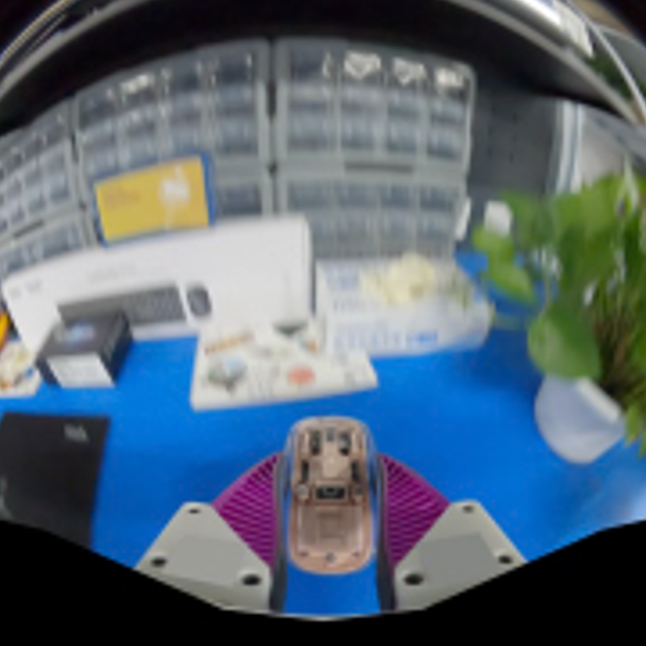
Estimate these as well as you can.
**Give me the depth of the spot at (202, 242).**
34.5 cm

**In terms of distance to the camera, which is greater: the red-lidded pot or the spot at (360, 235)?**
can't see any red-lidded pot

